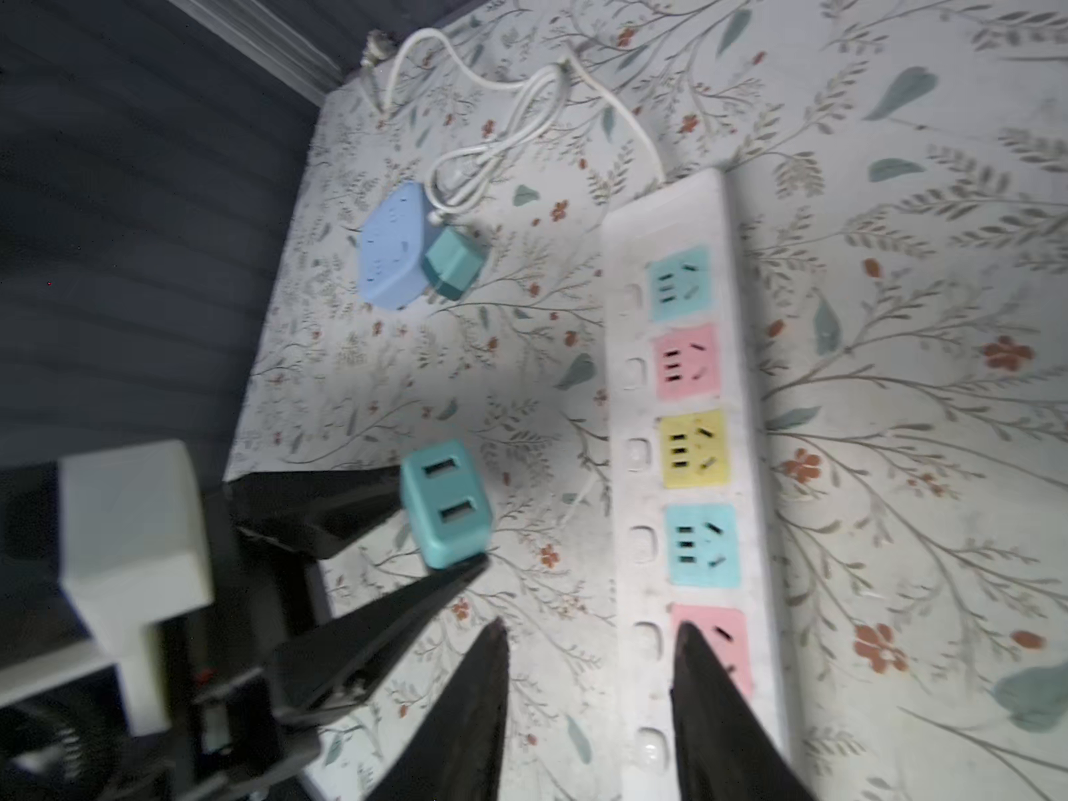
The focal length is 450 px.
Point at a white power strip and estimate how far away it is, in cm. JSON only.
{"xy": [691, 532], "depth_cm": 21.4}
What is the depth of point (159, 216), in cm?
55.9
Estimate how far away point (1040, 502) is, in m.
0.172
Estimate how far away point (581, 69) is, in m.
0.312
